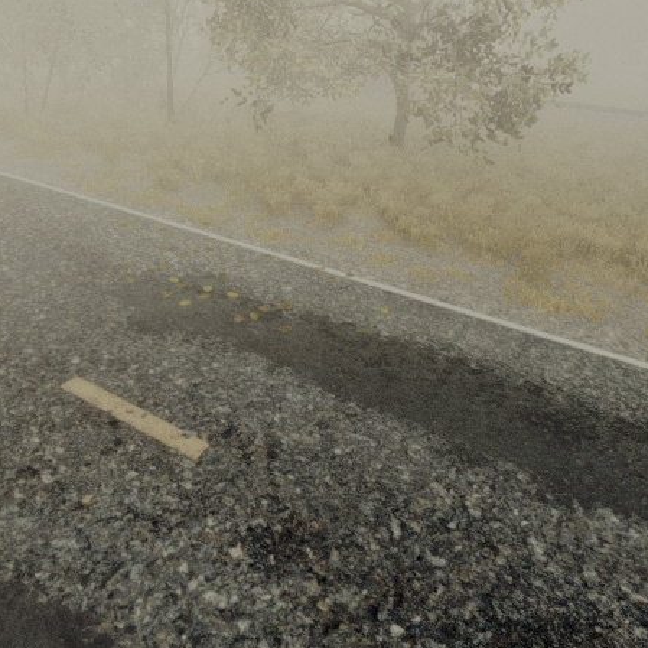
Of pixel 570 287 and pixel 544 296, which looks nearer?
pixel 544 296

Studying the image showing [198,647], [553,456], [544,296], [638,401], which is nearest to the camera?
[198,647]

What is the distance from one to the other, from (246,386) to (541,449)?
2591 millimetres

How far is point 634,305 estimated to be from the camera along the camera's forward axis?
6960mm

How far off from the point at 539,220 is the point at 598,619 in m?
7.92

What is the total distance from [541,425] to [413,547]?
185 cm

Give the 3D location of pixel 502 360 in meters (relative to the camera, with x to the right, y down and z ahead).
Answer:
(1.93, 0.37, 5.11)

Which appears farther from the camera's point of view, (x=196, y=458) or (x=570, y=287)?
(x=570, y=287)

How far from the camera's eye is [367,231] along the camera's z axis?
855cm

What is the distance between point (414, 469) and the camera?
3.68 metres

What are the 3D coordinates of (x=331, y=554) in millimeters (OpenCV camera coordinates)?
(41, 1436, 3058)

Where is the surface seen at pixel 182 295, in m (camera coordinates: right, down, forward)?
(-1.73, -0.37, 5.57)

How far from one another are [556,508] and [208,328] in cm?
354

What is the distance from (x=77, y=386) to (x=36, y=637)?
1.99 meters

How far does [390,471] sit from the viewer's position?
3.65m

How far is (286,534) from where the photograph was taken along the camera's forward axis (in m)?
3.14

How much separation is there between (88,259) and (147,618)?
482cm

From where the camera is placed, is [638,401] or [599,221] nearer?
[638,401]

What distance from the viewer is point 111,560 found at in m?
2.90

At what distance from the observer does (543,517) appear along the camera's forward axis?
345 cm

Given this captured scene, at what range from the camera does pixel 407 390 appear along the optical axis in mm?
4473

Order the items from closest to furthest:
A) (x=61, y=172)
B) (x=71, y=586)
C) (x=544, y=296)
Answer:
(x=71, y=586), (x=544, y=296), (x=61, y=172)

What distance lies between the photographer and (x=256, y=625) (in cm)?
270
